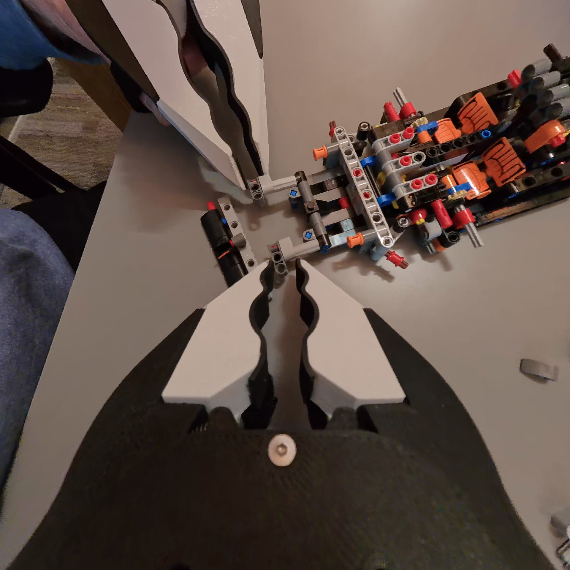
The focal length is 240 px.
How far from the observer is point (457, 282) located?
0.155 metres

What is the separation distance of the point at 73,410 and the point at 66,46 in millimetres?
263

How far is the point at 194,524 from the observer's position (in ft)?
0.131

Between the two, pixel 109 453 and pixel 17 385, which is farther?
pixel 17 385

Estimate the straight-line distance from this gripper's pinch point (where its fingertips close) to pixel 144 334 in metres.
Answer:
0.113

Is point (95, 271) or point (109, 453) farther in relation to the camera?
point (95, 271)

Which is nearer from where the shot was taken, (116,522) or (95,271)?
(116,522)

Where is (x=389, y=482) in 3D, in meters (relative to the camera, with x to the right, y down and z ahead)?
(0.020, 0.037, 0.045)

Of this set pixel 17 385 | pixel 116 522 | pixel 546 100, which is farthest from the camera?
pixel 17 385

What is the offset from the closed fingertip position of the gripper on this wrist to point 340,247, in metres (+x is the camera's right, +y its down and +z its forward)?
(0.038, -0.011, 0.013)

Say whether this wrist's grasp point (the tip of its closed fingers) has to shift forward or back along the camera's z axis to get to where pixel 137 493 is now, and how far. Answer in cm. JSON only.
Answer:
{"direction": "back", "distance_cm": 10.9}

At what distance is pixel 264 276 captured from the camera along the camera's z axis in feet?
0.380

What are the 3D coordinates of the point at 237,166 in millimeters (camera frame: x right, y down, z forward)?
(-31, -77, 155)

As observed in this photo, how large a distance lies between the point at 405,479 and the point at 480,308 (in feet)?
0.477

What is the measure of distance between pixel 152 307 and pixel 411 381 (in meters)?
0.170

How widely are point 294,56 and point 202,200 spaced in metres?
0.156

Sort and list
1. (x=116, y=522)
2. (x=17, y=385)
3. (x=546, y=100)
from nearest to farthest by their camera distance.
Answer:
(x=116, y=522) < (x=546, y=100) < (x=17, y=385)

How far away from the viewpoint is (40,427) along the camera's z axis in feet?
0.533

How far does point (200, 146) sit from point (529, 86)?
17.7 centimetres

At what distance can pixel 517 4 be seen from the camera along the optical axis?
19.7 cm

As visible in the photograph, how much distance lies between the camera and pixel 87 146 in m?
1.223

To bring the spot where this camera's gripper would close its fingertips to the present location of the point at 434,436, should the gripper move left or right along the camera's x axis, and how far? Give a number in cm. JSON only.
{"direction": "right", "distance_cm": 3.4}

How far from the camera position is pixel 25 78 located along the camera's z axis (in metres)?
0.220

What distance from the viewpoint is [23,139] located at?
128.5cm

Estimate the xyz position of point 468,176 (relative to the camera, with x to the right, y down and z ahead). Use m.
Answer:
(0.114, -0.067, 0.149)

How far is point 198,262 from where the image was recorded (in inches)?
7.01

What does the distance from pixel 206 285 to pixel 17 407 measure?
147mm
